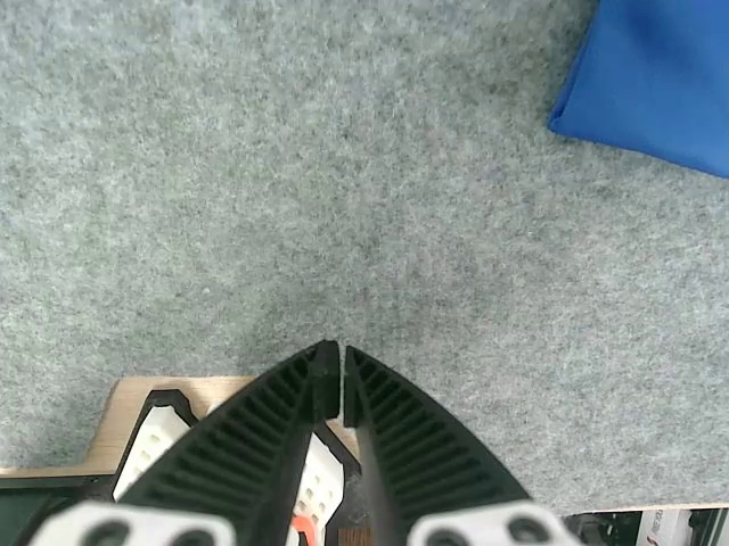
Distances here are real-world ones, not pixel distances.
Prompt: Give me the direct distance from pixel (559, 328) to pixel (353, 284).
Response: About 9.4 centimetres

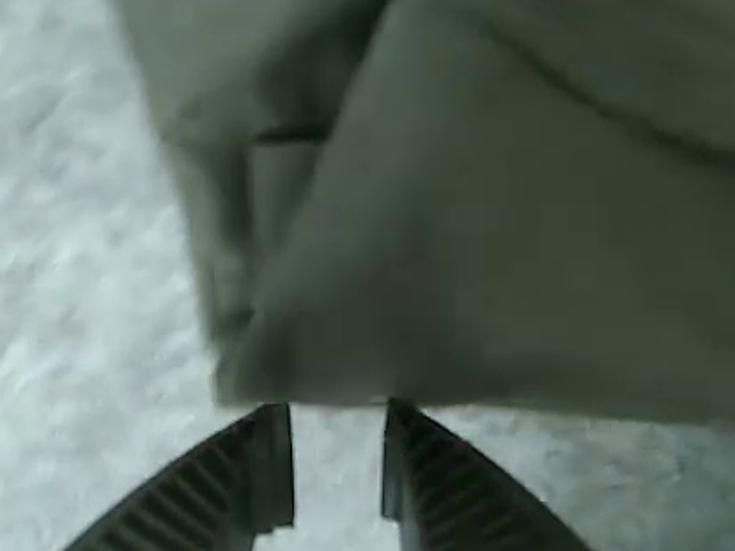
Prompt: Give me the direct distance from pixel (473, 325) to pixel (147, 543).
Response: About 6.2 centimetres

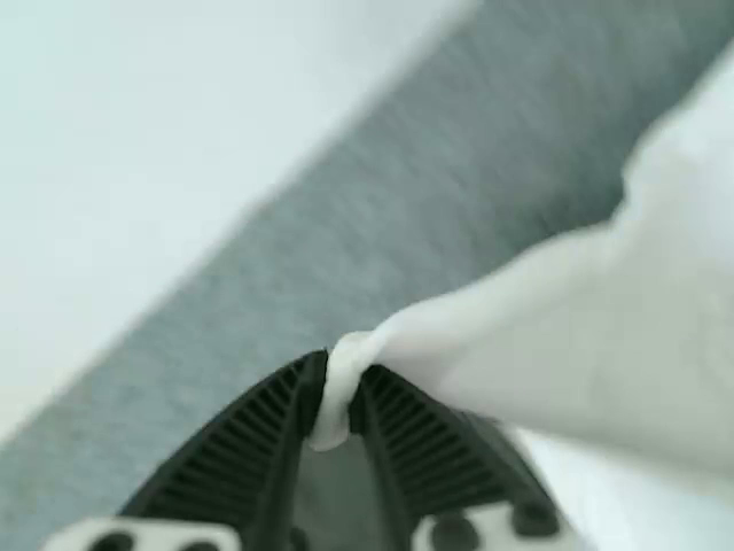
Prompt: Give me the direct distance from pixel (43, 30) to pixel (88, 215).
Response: About 12.9 centimetres

